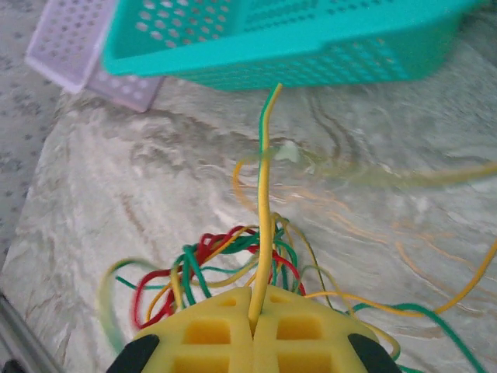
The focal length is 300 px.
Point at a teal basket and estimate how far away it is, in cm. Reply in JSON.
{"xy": [220, 44], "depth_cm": 15.8}
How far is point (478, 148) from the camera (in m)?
0.170
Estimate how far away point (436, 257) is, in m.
0.170
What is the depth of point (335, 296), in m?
0.197
